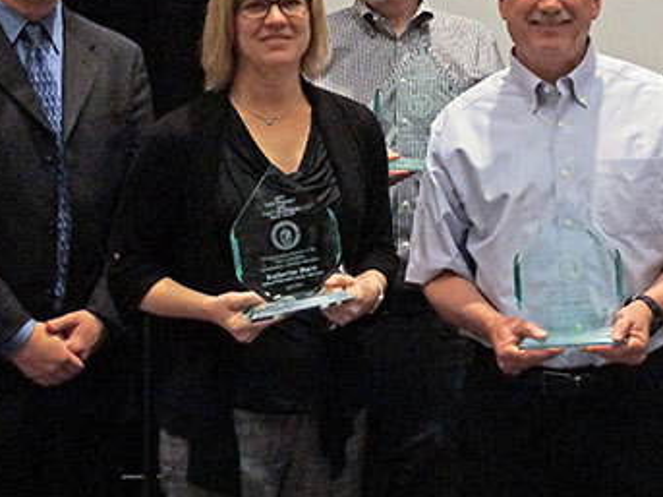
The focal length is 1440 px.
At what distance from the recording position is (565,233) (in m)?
2.25

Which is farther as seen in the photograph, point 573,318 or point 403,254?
point 403,254

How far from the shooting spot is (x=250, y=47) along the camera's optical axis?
2372 mm

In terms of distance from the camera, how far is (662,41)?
376 centimetres

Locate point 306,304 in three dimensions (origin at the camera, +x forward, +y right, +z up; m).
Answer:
(2.22, -0.04, -0.09)

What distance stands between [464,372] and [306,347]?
14.1 inches

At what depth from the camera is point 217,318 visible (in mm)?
2273

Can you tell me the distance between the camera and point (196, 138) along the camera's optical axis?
236 centimetres

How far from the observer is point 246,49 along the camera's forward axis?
238 centimetres

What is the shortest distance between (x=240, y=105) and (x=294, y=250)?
0.29 metres

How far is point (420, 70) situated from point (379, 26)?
180 mm

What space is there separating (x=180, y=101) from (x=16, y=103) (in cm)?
177

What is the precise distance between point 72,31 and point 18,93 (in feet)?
0.63

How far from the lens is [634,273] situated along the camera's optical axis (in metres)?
2.34

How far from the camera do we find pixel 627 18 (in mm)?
3757

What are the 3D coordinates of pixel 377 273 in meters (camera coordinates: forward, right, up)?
(2.39, 0.08, -0.04)

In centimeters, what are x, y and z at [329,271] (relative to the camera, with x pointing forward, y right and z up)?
(233, 0, -4)

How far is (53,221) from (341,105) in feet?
1.77

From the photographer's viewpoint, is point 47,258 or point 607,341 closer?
point 607,341

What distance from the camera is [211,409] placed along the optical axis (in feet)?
7.64

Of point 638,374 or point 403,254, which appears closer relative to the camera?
point 638,374
